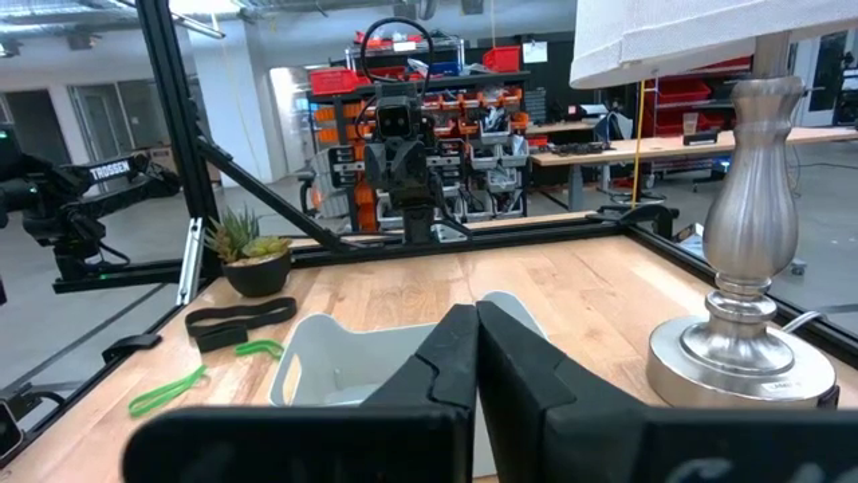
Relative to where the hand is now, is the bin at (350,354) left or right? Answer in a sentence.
To reach the bin at (350,354), the hand has to go left.
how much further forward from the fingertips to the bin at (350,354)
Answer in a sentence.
The bin at (350,354) lies ahead of the gripper tips, along the gripper axis, by 244mm.
